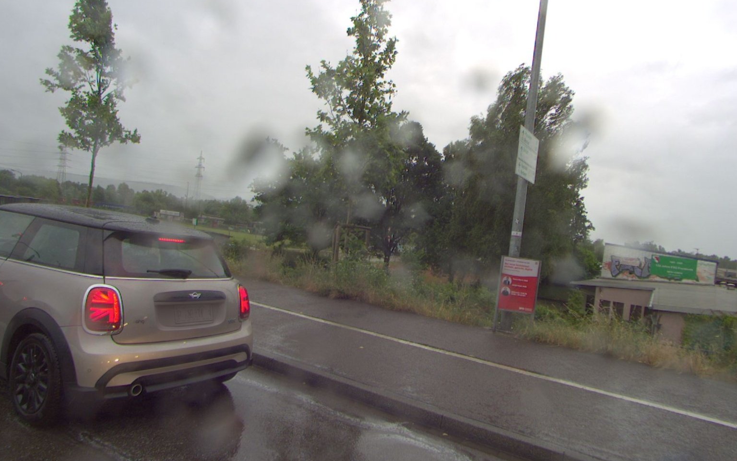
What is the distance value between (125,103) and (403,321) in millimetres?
16198

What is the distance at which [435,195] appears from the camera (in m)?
39.6

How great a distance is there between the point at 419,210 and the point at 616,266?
26194 millimetres

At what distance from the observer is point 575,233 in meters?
50.5

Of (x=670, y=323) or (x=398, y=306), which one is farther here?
(x=670, y=323)

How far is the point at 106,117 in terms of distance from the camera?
1698 centimetres

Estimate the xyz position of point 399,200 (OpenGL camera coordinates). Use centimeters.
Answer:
(262, 241, -3912)

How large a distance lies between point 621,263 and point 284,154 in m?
37.0

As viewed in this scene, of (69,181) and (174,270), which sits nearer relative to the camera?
(174,270)

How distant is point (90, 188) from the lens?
17304 millimetres

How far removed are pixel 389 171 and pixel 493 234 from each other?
22861mm

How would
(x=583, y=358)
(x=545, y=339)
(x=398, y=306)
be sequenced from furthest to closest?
(x=398, y=306) > (x=545, y=339) > (x=583, y=358)

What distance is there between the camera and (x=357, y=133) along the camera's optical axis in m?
10.5

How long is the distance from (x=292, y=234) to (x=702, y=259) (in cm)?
4042

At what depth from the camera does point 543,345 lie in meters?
7.34

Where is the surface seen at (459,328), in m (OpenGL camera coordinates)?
(1.54, -1.60, -7.93)

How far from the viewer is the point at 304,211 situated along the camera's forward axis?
41415mm

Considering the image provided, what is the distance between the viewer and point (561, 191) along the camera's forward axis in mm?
35294

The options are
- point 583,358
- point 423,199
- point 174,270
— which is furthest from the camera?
point 423,199

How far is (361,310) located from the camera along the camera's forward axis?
8.47 meters

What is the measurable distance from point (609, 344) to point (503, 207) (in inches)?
1031

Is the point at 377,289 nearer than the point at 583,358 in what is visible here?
No

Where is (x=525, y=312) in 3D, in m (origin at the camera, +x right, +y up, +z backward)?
(2.65, -1.33, -7.92)
